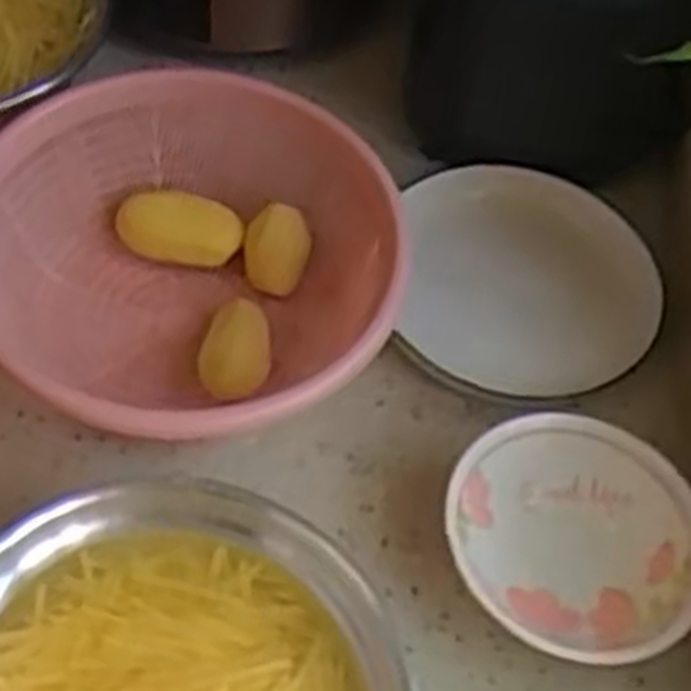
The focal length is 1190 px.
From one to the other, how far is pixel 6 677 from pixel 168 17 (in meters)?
0.540

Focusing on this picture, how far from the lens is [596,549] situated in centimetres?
77.1

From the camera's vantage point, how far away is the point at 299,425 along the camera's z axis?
31.65 inches

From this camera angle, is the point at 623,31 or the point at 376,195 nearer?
the point at 376,195

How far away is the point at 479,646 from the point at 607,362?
22.7cm

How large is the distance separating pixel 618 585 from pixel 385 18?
1.514 ft

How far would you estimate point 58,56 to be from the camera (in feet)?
2.906

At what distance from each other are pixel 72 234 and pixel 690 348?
43.7 cm

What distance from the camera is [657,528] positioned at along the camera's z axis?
0.767 metres

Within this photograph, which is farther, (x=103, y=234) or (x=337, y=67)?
(x=337, y=67)

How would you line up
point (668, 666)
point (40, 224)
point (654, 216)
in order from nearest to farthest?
1. point (668, 666)
2. point (40, 224)
3. point (654, 216)

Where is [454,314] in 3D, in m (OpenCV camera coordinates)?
(0.076, -0.024, 0.865)

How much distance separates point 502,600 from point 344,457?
13.3cm

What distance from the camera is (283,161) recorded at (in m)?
0.815

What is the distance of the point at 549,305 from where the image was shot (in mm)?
878

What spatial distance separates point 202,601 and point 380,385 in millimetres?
215

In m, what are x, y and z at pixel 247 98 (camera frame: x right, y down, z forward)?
(-0.067, -0.169, 0.798)

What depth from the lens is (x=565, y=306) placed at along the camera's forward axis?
877mm

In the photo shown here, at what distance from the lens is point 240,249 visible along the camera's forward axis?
856 millimetres

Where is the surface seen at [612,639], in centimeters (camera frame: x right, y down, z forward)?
(14.9, 16.4, 72.5)

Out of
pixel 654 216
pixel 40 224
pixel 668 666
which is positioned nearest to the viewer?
pixel 668 666

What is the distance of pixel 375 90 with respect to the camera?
948 mm
